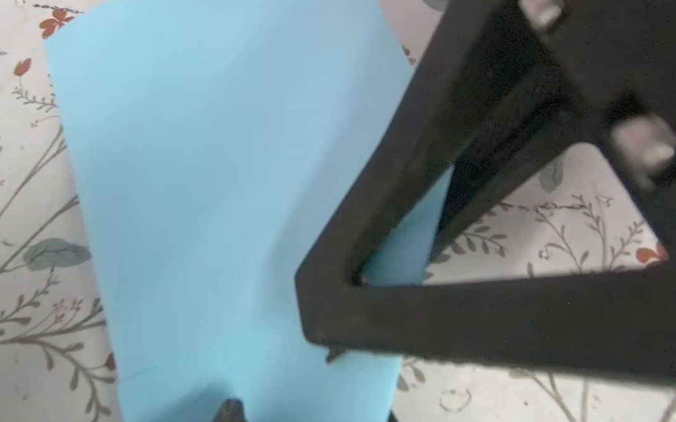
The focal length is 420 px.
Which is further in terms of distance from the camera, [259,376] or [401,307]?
[259,376]

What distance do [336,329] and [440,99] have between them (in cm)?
4.3

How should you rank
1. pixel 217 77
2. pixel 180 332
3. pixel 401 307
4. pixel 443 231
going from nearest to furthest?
pixel 401 307 < pixel 443 231 < pixel 180 332 < pixel 217 77

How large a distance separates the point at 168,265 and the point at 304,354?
0.165 ft

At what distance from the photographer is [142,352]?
0.386ft

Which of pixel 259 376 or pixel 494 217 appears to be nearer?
pixel 259 376

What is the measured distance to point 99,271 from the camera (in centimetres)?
12.8

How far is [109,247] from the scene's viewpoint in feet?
0.425

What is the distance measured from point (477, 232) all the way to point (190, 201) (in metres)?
0.090

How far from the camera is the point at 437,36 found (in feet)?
0.218

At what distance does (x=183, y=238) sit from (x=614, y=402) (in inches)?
4.93

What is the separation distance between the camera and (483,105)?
0.070 meters

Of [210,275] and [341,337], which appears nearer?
[341,337]

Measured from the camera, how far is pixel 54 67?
158mm

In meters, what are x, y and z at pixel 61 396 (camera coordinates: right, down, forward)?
(-0.079, 0.049, 0.118)

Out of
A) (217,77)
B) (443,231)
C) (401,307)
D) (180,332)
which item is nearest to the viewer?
(401,307)

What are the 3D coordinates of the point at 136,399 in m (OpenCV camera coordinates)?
(-0.056, 0.048, 0.115)

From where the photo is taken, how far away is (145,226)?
0.129 meters

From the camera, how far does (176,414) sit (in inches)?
4.39

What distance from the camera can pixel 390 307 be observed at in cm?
7.2

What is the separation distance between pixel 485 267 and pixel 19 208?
0.155 metres

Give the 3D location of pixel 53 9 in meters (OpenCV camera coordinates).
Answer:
(-0.127, -0.084, 0.173)
